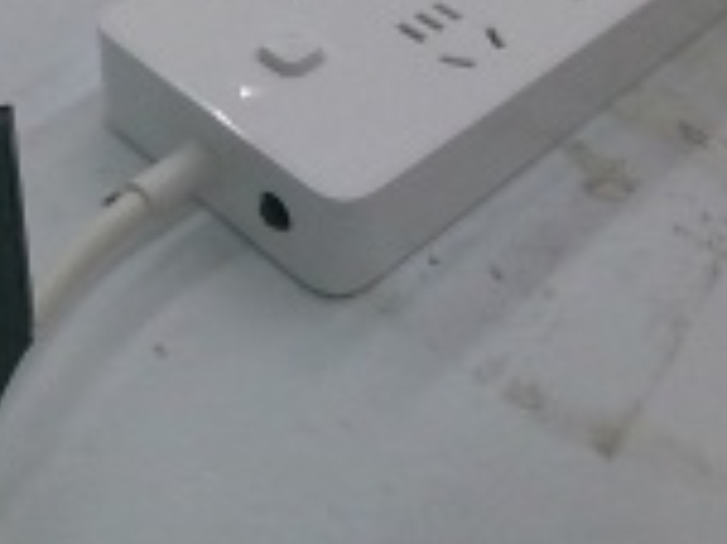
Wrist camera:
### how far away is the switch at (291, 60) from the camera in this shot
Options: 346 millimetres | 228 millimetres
228 millimetres

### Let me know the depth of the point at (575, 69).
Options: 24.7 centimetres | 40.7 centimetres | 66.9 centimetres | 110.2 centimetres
24.7 centimetres

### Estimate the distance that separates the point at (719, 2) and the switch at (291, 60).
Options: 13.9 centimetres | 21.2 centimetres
13.9 centimetres

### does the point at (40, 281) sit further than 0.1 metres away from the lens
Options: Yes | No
Yes

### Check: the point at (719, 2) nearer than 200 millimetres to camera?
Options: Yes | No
No

